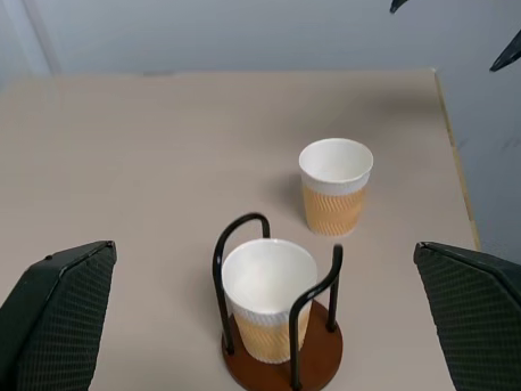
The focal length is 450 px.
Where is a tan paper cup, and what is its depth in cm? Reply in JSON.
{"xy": [336, 165], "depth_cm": 46.8}
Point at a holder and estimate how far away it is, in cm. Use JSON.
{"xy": [275, 382], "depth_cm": 35.2}
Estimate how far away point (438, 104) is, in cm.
59.9
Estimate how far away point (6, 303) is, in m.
0.068
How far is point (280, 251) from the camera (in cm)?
34.4
